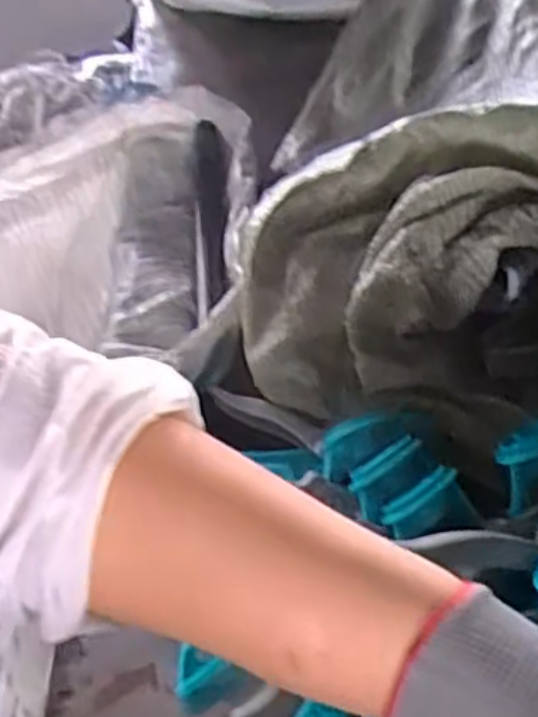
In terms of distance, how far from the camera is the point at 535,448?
1.262 ft

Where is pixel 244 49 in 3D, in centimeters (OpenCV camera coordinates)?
(-3.0, -40.6, 108.6)

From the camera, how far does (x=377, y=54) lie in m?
0.77

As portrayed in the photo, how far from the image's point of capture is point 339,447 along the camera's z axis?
443 millimetres

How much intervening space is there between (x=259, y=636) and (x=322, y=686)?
0.03 meters

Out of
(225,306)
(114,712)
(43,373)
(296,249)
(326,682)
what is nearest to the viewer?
(326,682)

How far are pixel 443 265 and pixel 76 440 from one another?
0.794ft

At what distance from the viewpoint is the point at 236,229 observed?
2.061 feet

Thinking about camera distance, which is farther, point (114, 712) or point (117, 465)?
point (114, 712)

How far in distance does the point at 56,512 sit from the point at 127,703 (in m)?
0.18

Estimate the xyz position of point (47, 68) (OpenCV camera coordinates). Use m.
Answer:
(-0.362, -0.478, 1.404)

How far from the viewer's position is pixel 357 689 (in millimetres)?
251

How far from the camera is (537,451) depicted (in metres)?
0.39

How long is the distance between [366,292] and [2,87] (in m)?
1.15

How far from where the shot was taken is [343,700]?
260 mm

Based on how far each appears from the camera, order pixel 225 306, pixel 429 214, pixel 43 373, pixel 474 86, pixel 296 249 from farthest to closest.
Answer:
1. pixel 474 86
2. pixel 225 306
3. pixel 296 249
4. pixel 429 214
5. pixel 43 373

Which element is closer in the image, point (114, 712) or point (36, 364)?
point (36, 364)

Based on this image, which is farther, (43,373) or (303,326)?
(303,326)

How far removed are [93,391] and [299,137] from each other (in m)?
0.54

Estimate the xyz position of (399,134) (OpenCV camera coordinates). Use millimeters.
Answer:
(81, -138, 495)

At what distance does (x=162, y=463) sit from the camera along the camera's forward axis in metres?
0.28

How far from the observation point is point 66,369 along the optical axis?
0.28m

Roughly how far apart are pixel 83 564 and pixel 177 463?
0.147 ft
